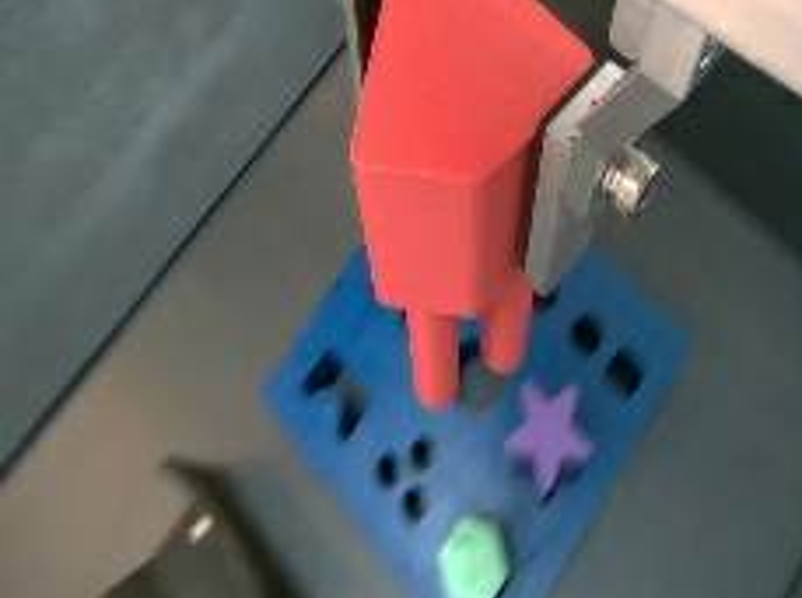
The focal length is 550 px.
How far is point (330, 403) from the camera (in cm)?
41.5
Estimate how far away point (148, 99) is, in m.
0.493
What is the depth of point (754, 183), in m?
0.427
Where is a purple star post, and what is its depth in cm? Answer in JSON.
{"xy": [551, 431], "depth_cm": 28.8}
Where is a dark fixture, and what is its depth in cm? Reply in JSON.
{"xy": [197, 596], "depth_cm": 43.7}
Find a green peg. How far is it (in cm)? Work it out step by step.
Position in the image: (478, 557)
Endpoints: (439, 566), (509, 566)
Apparent size = 509 - 439 = 70 px
True size ~ 4.2 cm
Distance = focal length * true size / apparent size = 550 * 4.2 / 70 = 33.0 cm
